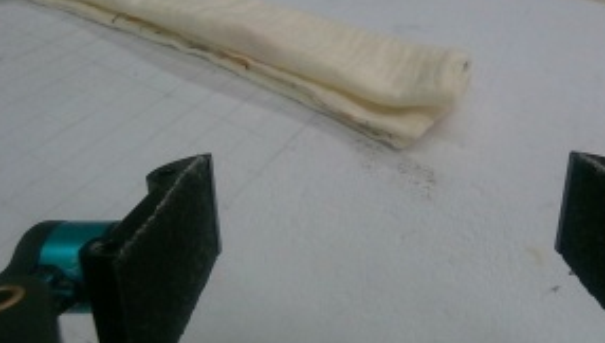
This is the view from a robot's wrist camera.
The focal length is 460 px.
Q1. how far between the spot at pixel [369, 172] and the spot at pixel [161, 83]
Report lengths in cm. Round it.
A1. 13 cm.

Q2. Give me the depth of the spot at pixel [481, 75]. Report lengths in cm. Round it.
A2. 29 cm.

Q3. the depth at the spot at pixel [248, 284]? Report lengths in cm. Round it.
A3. 18 cm.

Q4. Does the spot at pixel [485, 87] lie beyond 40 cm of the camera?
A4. No.

